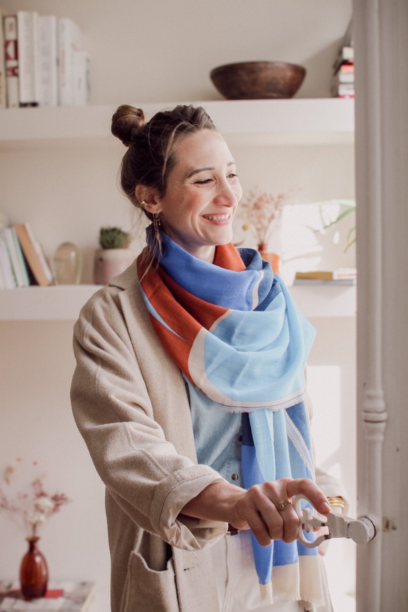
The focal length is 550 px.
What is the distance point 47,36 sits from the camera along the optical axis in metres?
1.79

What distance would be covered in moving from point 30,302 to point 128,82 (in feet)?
2.84

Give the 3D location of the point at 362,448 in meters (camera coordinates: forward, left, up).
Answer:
(0.59, -0.17, -0.15)

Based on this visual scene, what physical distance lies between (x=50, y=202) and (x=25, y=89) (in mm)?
406

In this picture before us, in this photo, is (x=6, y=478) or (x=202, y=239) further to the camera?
(x=6, y=478)

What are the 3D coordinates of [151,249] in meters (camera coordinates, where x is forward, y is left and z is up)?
(0.96, 0.09, 0.10)

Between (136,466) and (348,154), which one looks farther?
(348,154)

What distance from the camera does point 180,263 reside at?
92cm

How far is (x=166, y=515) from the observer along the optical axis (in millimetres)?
584

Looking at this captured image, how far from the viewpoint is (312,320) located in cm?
204

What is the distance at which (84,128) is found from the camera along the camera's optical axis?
5.90ft

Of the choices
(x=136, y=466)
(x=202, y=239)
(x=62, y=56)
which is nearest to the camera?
(x=136, y=466)

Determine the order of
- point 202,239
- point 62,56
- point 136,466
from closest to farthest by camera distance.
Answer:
1. point 136,466
2. point 202,239
3. point 62,56

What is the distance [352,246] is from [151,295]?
130cm

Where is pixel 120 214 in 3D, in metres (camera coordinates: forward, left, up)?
(2.04, 0.31, 0.34)

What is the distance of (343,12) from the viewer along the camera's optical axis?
1.96 m

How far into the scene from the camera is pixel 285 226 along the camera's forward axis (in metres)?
2.02

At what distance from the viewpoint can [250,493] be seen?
1.72 ft

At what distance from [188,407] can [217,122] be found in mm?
1162

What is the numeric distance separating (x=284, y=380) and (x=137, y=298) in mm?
274

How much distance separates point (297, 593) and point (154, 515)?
47 centimetres

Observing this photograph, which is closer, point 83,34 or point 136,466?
point 136,466

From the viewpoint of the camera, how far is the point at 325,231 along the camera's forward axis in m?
2.02
